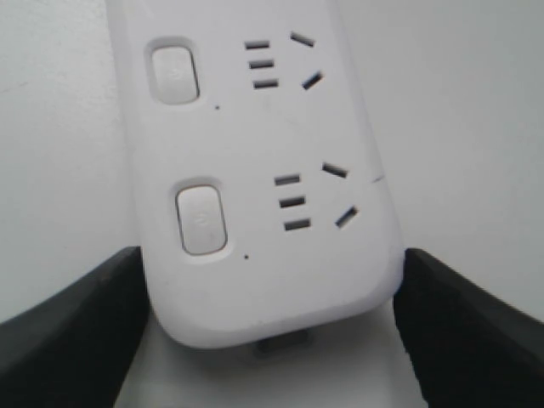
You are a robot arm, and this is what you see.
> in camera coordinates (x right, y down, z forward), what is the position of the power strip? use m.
[0.000, 0.012, 0.097]
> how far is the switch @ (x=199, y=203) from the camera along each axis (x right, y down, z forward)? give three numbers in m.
[-0.017, 0.004, 0.097]
